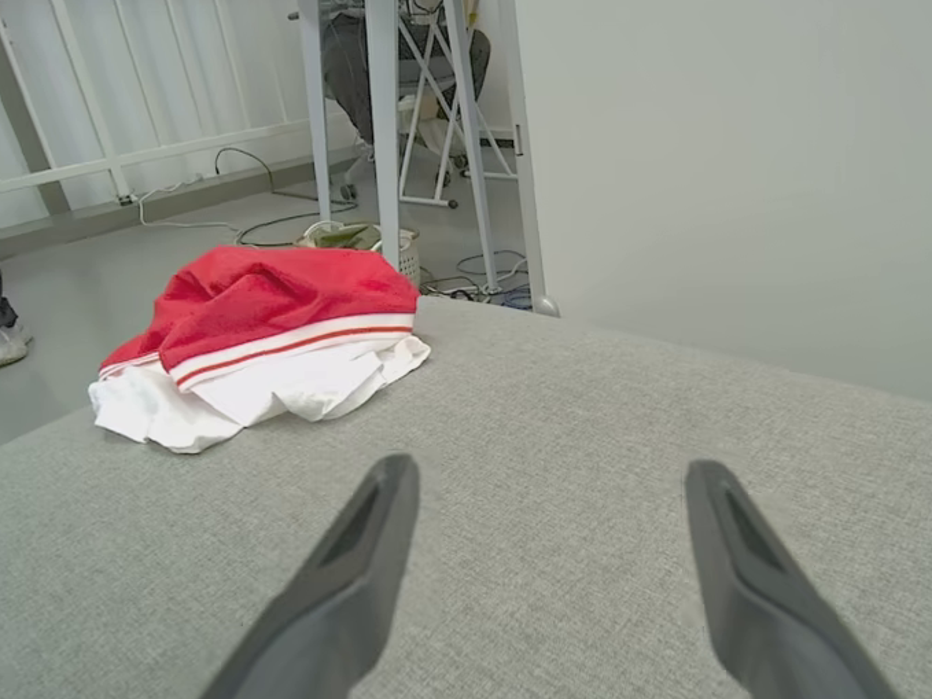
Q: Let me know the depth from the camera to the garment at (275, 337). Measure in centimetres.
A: about 44.5cm
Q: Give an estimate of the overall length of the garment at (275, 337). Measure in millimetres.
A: about 220mm
